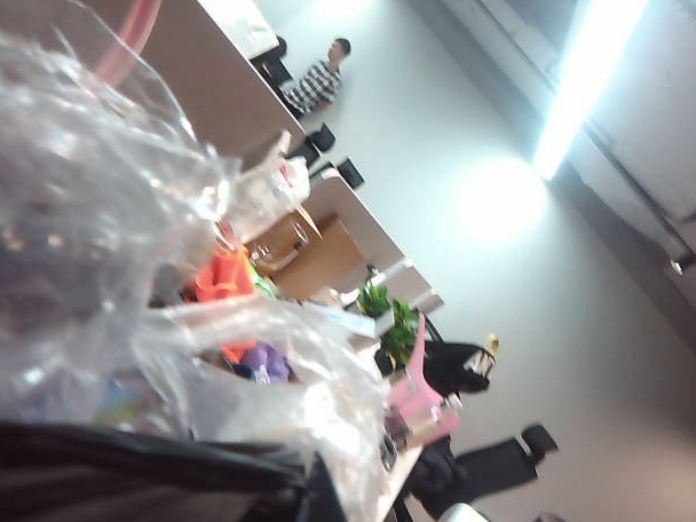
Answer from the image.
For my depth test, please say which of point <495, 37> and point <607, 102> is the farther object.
point <495, 37>
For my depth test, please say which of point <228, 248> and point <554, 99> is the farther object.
point <554, 99>
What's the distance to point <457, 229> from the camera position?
14.8ft
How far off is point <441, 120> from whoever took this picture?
15.5ft
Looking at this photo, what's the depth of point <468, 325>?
14.3ft
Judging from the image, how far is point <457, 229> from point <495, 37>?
5.4ft
